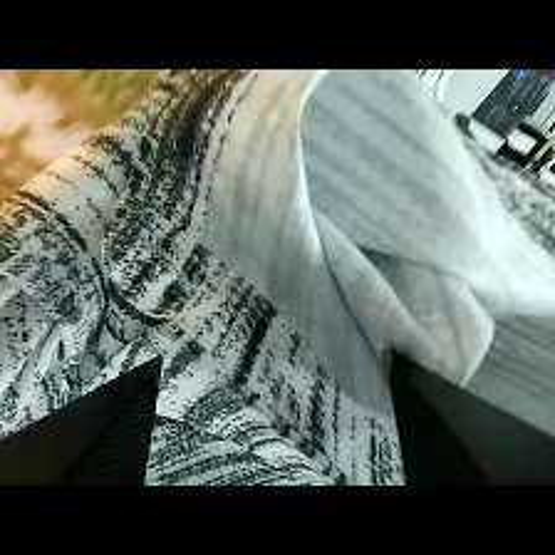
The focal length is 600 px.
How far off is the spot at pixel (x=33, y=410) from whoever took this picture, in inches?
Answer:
5.5 in
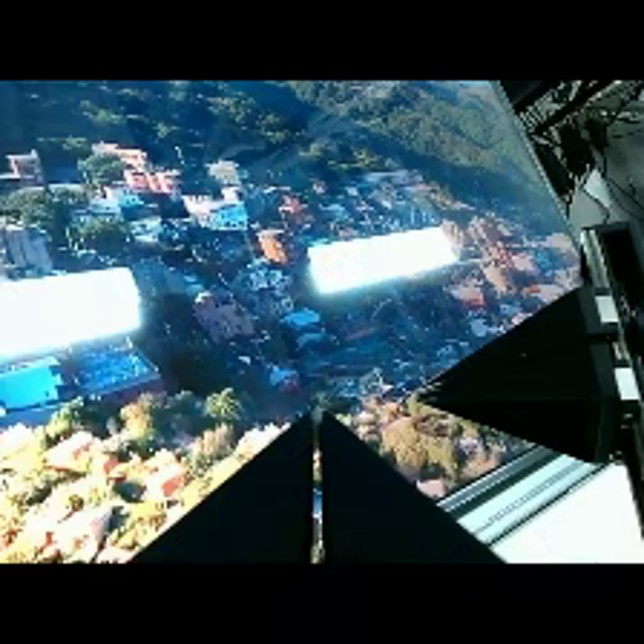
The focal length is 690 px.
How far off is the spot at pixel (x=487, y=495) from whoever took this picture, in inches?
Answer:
29.1 in
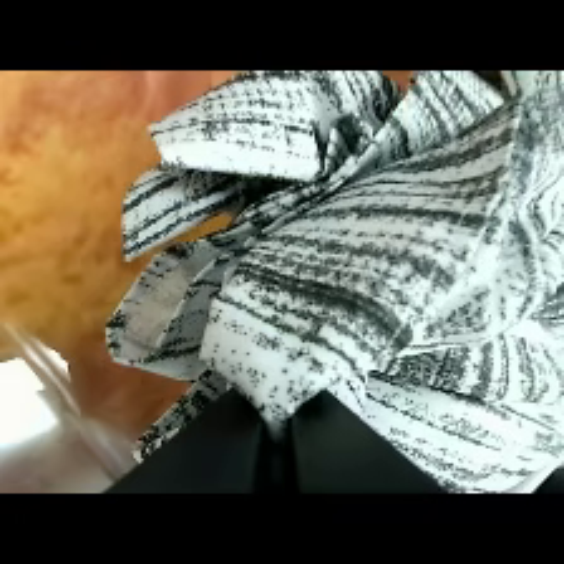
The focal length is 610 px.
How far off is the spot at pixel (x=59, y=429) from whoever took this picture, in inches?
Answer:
8.8 in
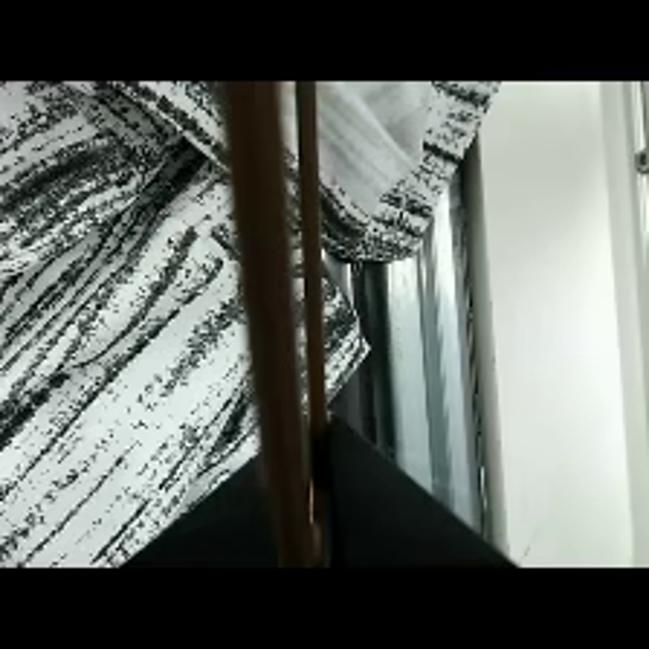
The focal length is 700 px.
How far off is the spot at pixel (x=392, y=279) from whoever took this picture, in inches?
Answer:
11.3 in
